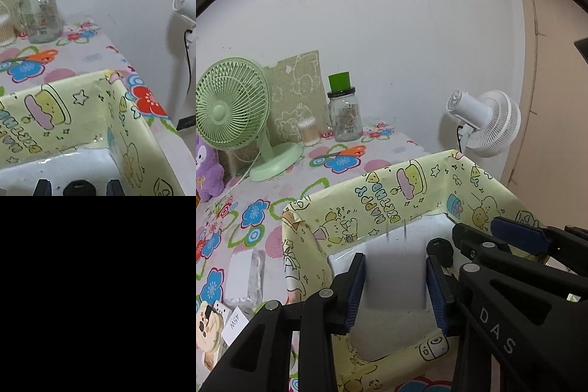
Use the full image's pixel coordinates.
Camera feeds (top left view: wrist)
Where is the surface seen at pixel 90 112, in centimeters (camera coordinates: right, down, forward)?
(-0.6, 1.3, 19.6)

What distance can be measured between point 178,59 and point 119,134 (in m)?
0.74

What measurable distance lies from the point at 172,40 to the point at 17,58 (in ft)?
1.84

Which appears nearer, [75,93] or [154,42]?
[75,93]

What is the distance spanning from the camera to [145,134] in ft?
0.42

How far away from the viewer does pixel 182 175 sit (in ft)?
0.66

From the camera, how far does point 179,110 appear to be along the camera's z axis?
100.5 cm

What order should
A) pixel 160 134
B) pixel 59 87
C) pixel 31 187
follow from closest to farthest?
pixel 59 87
pixel 31 187
pixel 160 134

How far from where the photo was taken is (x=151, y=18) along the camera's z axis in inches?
26.60

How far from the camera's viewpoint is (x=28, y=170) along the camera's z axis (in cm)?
21.2

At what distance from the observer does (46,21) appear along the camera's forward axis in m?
0.44

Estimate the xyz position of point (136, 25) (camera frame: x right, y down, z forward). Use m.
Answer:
(0.129, -0.242, 0.678)

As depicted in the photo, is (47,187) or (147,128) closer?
(47,187)

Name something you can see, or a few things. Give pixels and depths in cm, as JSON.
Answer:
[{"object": "yellow box", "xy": [46, 134], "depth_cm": 19.5}, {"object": "floral table", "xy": [24, 72], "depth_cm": 38.9}]

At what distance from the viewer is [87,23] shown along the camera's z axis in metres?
0.54

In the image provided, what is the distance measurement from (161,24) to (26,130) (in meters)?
0.65

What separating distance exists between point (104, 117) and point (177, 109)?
34.73 inches

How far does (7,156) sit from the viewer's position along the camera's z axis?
0.20 meters
